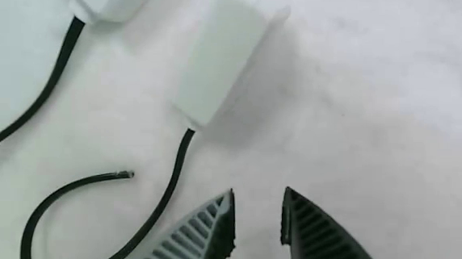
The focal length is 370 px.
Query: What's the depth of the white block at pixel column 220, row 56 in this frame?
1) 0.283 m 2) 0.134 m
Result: 2
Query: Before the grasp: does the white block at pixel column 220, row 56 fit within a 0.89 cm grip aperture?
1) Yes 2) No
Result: 2
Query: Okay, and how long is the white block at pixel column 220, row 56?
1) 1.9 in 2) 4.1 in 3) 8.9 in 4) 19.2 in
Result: 1
